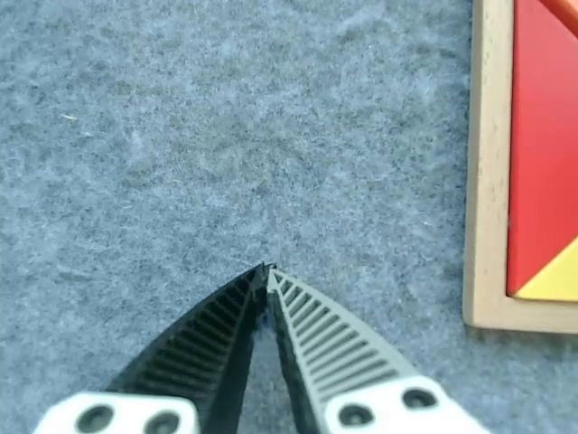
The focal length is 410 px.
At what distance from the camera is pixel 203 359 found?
0.091m

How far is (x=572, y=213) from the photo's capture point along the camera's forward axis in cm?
12.0

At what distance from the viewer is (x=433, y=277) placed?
130 millimetres

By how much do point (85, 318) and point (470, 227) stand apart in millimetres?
127

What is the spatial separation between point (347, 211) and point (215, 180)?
0.148ft

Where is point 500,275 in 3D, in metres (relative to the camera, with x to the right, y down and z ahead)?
(0.063, 0.017, 0.121)

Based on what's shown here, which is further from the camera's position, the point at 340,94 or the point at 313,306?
the point at 340,94

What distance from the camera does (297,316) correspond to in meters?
0.102

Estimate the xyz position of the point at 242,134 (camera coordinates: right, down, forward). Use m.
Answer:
(-0.015, -0.028, 0.137)

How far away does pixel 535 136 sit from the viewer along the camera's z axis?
0.122 meters

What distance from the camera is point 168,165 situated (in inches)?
5.41

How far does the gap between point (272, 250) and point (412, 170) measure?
0.172 feet

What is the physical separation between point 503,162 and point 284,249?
0.236 feet

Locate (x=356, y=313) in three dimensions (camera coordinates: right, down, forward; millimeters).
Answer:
(22, 31, 131)

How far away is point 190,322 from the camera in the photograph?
0.101m

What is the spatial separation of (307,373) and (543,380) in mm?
89

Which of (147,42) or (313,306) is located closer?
(313,306)

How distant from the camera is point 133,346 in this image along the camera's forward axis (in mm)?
134

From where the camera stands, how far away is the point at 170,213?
13.6 cm
